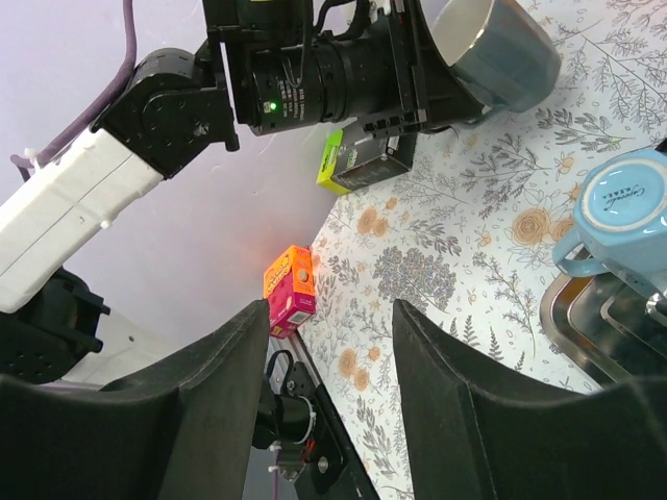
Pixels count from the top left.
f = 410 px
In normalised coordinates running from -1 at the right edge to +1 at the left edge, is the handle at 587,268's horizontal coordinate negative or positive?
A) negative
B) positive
A) negative
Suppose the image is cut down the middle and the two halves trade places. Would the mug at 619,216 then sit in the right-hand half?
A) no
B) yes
A) no
